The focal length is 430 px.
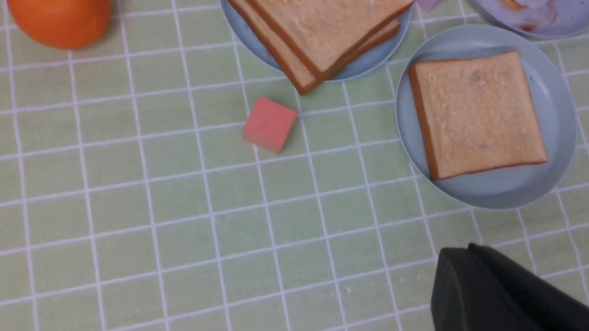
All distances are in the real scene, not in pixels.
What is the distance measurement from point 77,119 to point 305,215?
212 mm

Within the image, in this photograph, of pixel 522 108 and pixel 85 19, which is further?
pixel 522 108

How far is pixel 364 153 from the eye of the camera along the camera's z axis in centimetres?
40.2

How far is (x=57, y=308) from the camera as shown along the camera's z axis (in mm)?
338

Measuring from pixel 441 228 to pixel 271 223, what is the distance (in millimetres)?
159

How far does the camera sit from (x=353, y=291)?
0.374 metres

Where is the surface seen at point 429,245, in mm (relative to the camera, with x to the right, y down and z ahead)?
(124, 74, 393)

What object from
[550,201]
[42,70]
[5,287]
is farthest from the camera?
[550,201]

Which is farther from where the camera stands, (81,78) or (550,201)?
(550,201)

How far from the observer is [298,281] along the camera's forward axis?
1.211 feet

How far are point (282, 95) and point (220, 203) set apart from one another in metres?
0.116

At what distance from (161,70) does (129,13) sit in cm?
6.2

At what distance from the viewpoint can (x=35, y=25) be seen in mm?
342

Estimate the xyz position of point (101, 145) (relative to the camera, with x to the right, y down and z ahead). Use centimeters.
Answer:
(-16.4, -1.7, 37.0)

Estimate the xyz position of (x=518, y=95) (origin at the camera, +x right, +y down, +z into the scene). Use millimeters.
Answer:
(217, -68, 418)

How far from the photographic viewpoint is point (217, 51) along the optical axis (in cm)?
40.3

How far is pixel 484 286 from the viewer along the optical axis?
0.094 metres

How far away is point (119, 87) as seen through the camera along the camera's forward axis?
38.3 centimetres

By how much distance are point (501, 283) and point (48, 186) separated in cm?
36.0

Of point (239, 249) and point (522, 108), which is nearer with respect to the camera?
point (239, 249)

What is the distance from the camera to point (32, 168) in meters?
0.358

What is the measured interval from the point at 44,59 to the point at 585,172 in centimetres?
52.3

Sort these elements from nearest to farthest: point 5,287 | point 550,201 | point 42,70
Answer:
point 5,287 → point 42,70 → point 550,201
